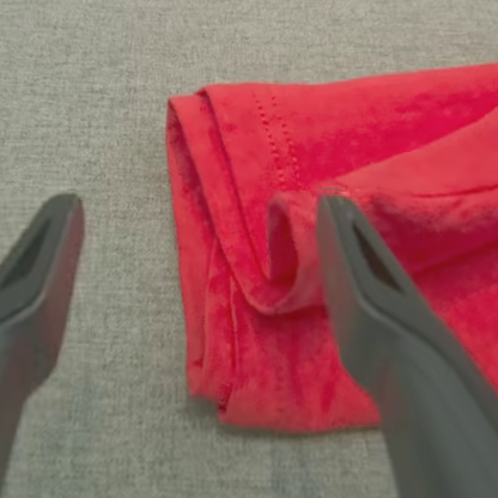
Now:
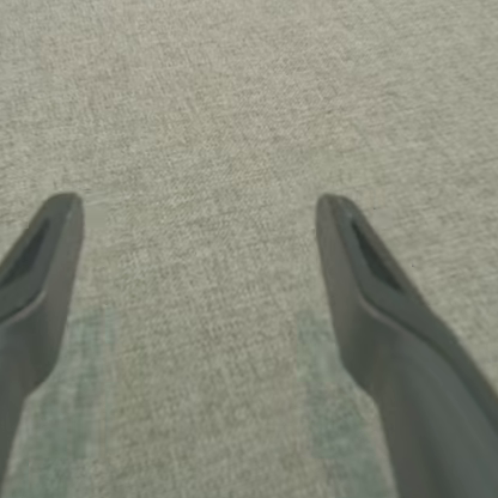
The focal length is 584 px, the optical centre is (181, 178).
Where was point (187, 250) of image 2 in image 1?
[451, 56]
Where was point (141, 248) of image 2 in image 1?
[422, 50]
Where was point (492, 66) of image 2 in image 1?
out of view
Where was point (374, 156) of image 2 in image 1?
out of view
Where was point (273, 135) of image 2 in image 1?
out of view
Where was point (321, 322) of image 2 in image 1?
out of view
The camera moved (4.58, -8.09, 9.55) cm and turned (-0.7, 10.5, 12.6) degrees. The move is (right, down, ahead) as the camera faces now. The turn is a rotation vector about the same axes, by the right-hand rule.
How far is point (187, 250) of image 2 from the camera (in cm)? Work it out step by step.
Same point in image 1: (451, 56)
Lens distortion: small
Corrected for the turn = (451, 56) rotated by (0.7, -10.5, -12.6) degrees = (300, 14)
Shift in y = 14 − 250 = -236 px
Pixels from centre = 14 − 178 = -164 px
Depth = (focal length × move down − pixels from centre × move ahead) ÷ shift = (584 × (-8.09) − (-164) × 9.55) ÷ (-236) = (-4724.56 − (-1566.2)) ÷ (-236) = -3158.36 ÷ (-236) = 13.4 cm
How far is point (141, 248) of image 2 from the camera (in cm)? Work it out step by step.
Same point in image 1: (422, 50)
Lens distortion: small
Corrected for the turn = (422, 50) rotated by (0.7, -10.5, -12.6) degrees = (274, 13)
Shift in y = 13 − 248 = -235 px
Pixels from centre = 13 − 178 = -165 px
Depth = (focal length × move down − pixels from centre × move ahead) ÷ shift = (584 × (-8.09) − (-165) × 9.55) ÷ (-235) = (-4724.56 − (-1575.75)) ÷ (-235) = -3148.81 ÷ (-235) = 13.4 cm
